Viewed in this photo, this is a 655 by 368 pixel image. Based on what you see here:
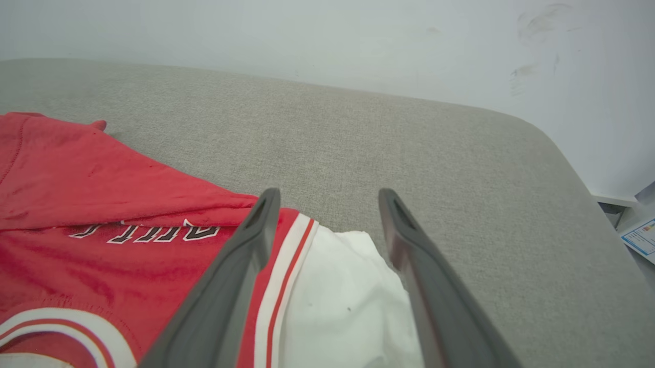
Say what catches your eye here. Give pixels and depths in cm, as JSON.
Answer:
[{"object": "garment", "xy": [102, 204], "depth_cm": 21.0}]

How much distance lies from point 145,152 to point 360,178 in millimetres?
241

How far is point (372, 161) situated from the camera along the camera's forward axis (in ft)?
0.96

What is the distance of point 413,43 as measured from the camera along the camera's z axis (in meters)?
0.50

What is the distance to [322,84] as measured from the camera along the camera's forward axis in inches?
23.38

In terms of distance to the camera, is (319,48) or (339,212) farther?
(319,48)

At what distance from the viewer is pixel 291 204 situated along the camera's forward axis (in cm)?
24.3

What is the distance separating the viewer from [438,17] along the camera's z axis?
465 mm

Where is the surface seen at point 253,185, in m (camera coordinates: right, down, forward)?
(-0.074, 0.004, 0.254)

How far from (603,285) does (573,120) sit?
520 millimetres

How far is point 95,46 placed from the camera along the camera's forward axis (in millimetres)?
612

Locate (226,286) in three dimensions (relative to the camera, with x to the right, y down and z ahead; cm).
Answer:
(-2.7, 2.9, 6.7)

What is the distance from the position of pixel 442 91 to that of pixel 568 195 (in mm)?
349

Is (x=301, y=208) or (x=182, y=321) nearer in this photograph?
(x=182, y=321)

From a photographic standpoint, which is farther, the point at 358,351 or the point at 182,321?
the point at 358,351

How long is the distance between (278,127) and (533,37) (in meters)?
0.52

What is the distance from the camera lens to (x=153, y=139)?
289 millimetres

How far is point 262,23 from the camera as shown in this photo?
0.52 meters
